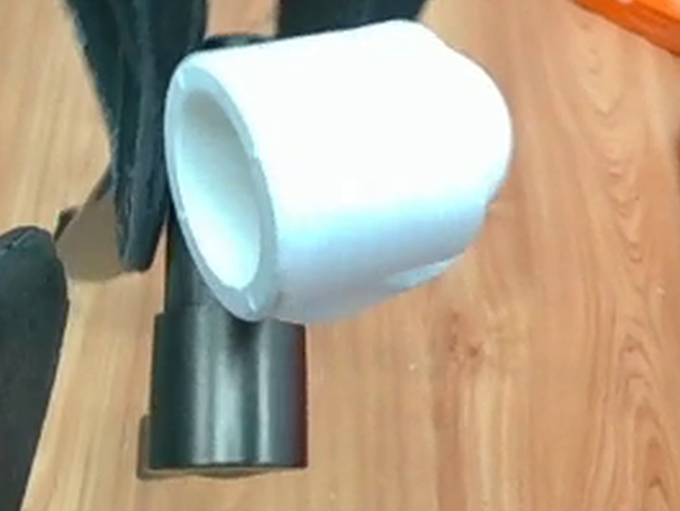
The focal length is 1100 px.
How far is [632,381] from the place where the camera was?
0.567 meters

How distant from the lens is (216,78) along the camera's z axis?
0.132m

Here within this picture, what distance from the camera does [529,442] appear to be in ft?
1.742

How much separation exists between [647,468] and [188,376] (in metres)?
0.429

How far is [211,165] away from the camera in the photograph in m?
0.143

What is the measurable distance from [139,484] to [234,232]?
341mm

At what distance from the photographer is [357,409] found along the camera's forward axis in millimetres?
511

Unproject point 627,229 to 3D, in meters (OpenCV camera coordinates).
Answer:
(0.163, -0.015, 0.617)

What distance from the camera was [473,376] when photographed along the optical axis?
0.539 m

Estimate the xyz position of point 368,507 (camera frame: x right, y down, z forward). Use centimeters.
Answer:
(1.3, 10.7, 49.1)

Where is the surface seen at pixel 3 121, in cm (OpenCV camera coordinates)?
(-15.7, -6.4, 52.1)

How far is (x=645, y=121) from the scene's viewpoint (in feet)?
2.175

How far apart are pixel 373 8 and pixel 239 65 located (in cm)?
7.6

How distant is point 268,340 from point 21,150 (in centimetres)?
38.5

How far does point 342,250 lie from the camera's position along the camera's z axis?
0.132 m

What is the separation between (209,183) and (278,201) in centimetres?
2.0

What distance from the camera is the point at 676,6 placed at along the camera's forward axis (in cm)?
69.2
